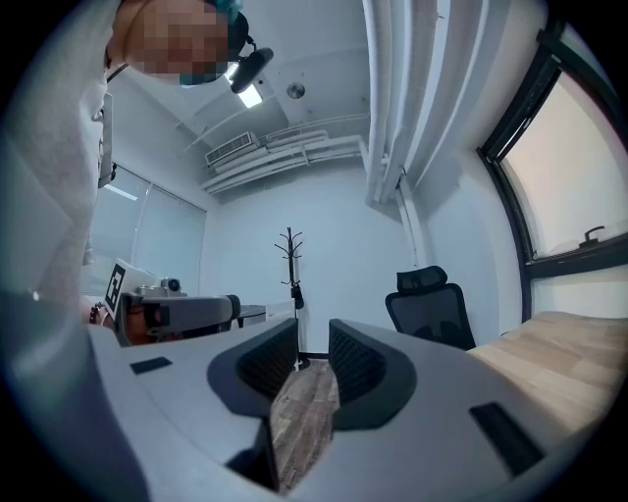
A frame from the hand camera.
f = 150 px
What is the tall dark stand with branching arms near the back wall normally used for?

Hanging coats and hats

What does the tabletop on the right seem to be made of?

Wood or wood-look laminate

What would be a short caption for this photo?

Gripper's fisheye view of a white office

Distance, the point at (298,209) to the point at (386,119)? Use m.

1.6 m

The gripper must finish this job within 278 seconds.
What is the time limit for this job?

278 seconds

